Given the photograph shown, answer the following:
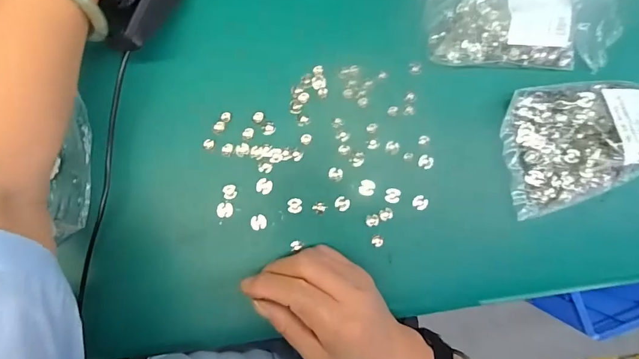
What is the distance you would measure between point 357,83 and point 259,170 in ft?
0.341

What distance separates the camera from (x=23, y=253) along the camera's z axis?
0.200 metres

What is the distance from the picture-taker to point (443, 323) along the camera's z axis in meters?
1.383

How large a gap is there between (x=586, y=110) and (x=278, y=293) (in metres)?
0.272

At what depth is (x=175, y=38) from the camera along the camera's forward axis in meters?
0.324

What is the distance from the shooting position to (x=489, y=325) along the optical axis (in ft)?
4.432

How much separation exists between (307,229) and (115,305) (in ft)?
0.537

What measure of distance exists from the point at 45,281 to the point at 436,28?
318 mm

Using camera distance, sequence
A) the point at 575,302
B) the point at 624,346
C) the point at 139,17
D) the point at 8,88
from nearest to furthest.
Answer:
the point at 8,88
the point at 139,17
the point at 575,302
the point at 624,346

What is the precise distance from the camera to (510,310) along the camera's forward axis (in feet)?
4.355

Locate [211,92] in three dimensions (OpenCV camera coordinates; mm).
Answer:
(-93, -74, 346)

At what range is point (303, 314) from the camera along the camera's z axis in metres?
0.250

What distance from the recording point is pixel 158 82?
0.323 metres

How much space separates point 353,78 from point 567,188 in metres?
0.188

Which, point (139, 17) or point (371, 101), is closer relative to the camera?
point (139, 17)

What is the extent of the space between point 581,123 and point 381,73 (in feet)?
0.510

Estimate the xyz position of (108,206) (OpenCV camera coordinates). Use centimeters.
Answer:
(-16.5, 2.1, 30.6)

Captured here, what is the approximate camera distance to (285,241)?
32.1cm

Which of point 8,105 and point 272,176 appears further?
point 272,176

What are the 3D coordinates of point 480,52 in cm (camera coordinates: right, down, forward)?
(12.3, -9.8, 33.0)

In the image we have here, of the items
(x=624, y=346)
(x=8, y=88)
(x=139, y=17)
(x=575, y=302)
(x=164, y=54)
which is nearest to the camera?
(x=8, y=88)

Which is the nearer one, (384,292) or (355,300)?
(355,300)

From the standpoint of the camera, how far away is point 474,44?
328mm
